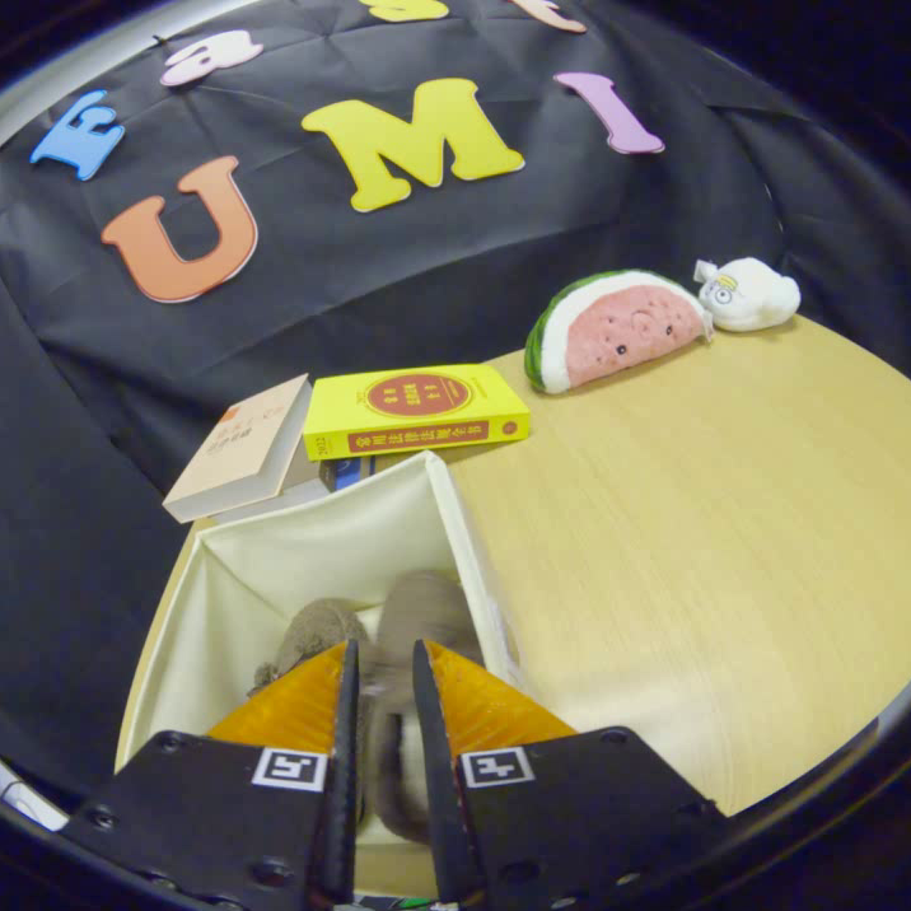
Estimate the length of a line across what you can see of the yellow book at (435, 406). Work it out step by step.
Physical span ~ 26.9 cm
Edges: (306, 419), (520, 399)
Span in the image = sqrt((520 - 306)**2 + (419 - 399)**2) = 215 px
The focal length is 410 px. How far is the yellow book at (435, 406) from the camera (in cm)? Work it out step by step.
Distance from the camera = focal length * physical span / span in the image = 410 * 26.9 / 215 = 51.3 cm
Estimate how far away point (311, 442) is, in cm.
47.0
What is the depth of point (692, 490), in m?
0.319
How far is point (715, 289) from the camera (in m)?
0.454
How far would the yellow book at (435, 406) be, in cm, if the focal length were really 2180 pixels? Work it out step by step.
Distance from the camera = focal length * physical span / span in the image = 2180 * 26.9 / 215 = 272.8 cm
